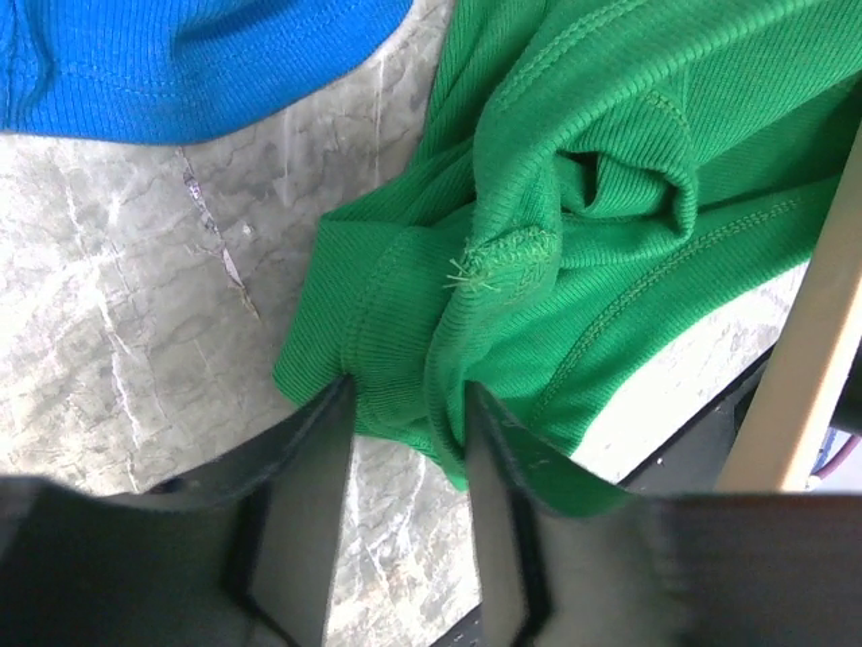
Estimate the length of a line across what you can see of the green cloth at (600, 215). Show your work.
True span ≈ 11.1 cm
Endpoints: (429, 107), (730, 298)
Apparent span = √((730 − 429)² + (298 − 107)²) = 356 px
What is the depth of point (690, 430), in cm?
31.0
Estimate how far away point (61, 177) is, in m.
0.123
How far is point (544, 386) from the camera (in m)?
0.171
